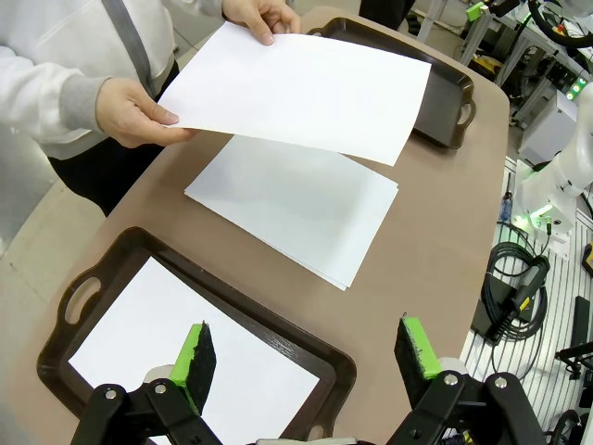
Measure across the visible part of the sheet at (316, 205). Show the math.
Physical size ≈ 29.2 cm
Edges: (223, 149), (372, 238)
Apparent size = sqrt((372 - 223)^2 + (238 - 149)^2) = 174 px
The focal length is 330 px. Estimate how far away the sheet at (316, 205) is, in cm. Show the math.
Distance from the camera = focal length * physical size / apparent size = 330 * 29.2 / 174 = 55.4 cm
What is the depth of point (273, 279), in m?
0.477
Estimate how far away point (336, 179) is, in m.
0.559
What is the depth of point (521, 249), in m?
0.707
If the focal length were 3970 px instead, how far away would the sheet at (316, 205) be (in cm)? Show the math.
Distance from the camera = focal length * physical size / apparent size = 3970 * 29.2 / 174 = 666.2 cm
